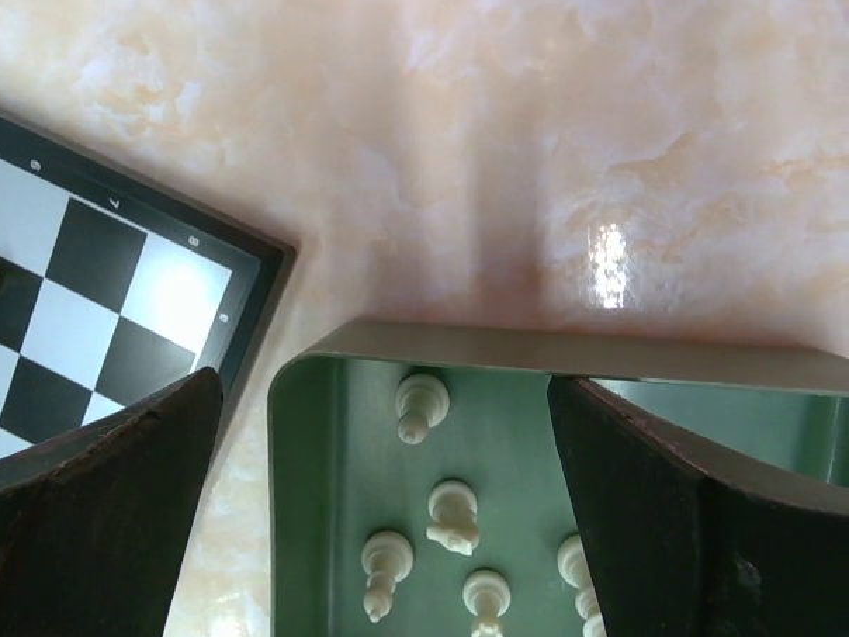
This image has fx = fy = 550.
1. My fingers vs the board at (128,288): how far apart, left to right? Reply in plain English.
My estimate is 9.1cm left.
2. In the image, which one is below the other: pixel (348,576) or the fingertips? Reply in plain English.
Pixel (348,576) appears below the fingertips in the image.
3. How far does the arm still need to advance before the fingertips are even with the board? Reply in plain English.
Approx. 4.9cm.
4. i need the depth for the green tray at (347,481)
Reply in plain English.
Estimated at 20.9cm.
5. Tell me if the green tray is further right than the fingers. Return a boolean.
false
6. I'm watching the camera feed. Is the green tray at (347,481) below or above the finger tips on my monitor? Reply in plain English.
In the shot, the green tray at (347,481) is below the finger tips.
